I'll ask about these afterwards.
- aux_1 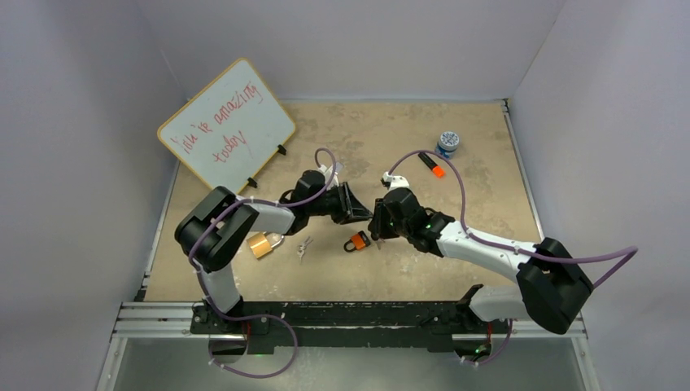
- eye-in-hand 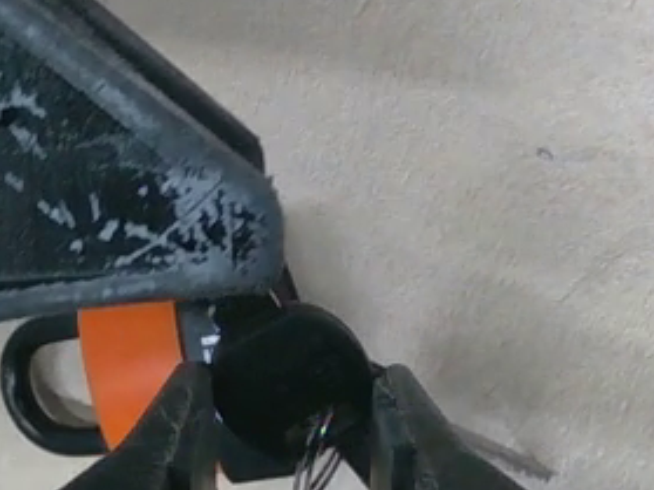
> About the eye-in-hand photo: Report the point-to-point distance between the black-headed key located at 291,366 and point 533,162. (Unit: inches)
2.8 inches
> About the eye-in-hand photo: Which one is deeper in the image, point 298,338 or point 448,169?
point 448,169
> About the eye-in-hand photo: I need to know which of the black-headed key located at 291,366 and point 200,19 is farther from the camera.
point 200,19
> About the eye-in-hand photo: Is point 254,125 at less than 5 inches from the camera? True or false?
false
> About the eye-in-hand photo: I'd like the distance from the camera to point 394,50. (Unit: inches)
7.7 inches
